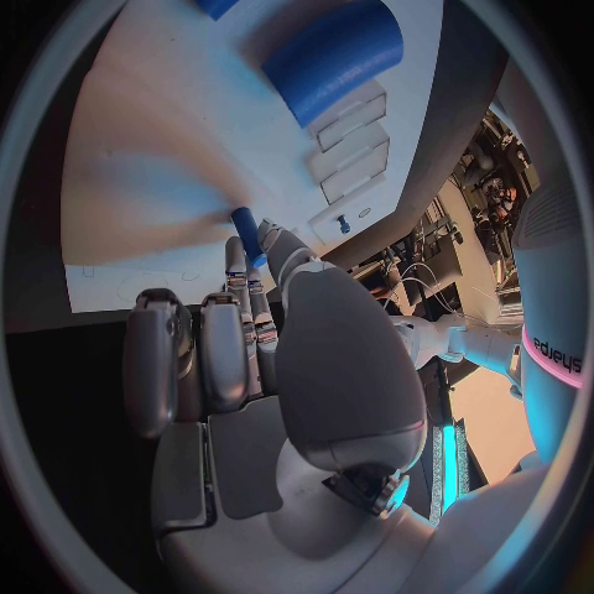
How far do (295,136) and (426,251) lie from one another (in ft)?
5.482

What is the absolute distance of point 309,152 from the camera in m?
0.113

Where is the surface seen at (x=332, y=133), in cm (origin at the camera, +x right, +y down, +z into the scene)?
(2.7, -8.7, 8.9)

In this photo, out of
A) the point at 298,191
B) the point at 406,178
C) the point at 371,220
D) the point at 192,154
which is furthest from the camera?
the point at 371,220

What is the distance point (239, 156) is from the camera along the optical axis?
0.092 meters

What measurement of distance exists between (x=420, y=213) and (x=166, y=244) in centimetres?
59.9

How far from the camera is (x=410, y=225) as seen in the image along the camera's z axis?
0.490 m

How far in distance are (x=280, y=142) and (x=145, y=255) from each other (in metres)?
0.137

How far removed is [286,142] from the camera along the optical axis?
0.320 feet

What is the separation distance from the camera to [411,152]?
143 mm

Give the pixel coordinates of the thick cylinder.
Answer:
(332,56)

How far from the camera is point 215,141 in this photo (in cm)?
7.6

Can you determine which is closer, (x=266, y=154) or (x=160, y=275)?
(x=266, y=154)

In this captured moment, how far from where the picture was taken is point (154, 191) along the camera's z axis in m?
0.077

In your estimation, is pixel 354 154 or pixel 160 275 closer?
pixel 354 154

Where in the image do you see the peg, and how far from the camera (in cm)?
(248, 234), 12.7 cm

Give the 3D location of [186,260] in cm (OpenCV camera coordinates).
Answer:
(-11.3, -3.0, 15.5)

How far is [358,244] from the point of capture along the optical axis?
41.8 centimetres

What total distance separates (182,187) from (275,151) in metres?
0.067
